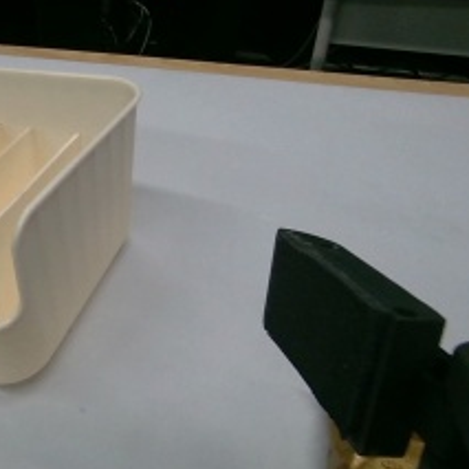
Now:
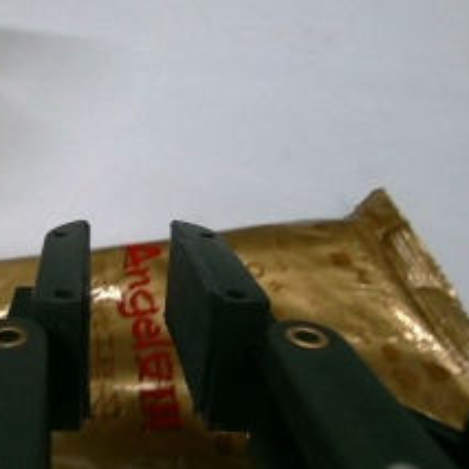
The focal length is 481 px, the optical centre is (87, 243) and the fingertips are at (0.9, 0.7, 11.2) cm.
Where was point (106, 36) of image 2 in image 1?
[232, 201]
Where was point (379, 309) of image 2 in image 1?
out of view
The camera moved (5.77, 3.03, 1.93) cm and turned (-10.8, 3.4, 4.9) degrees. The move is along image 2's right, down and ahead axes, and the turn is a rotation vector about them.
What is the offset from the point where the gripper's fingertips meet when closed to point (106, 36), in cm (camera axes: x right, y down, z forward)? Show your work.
In image 1: (232, 201)
Lens distortion: small
Corrected for the turn = (232, 201) rotated by (10.8, -3.4, -4.9) degrees = (198, 97)
Disparity in x = 198 − 106 = 92 px
Pixels from centre = 198 − 87 = 111 px
Depth = (focal length × move right − pixels from centre × move ahead) / disparity = (481 × 5.77 − 111 × 1.93) / 92 = (2775.37 − 214.23) / 92 = 2561.14 / 92 = 27.8 cm
Right of the camera = (x − centre x) × depth / focal length = (106 − 87) × 27.8 / 481 = 1.1 cm
Down from the camera = (y − centre y) × depth / focal length = (36 − 243) × 27.8 / 481 = -12.0 cm
From the fingertips = (right, down, depth) − fingertips = (1.1, -12.0, 27.8) − (0.9, 0.7, 11.2) = (0.2, -12.7, 16.6) cm
Is that point where the fingertips would close? no
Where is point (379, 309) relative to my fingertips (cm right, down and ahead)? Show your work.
In image 1: out of view, so can't triangulate
Depth by eye ≈ 13.1 cm
Right of the camera = (x − centre x) × depth / focal length = (379 − 87) × 13.1 / 481 = 8.0 cm
Down from the camera = (y − centre y) × depth / focal length = (309 − 243) × 13.1 / 481 = 1.8 cm
From the fingertips = (right, down, depth) − fingertips = (8.0, 1.8, 13.1) − (0.9, 0.7, 11.2) = (7.1, 1.1, 1.9) cm
Is that point where the fingertips would close? no
